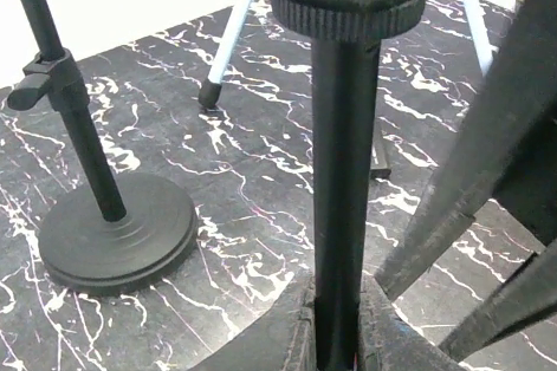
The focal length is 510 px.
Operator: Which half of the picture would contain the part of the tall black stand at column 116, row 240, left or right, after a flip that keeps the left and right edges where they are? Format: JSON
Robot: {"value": "left"}
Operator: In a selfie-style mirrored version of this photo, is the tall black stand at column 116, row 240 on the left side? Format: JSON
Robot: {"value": "no"}
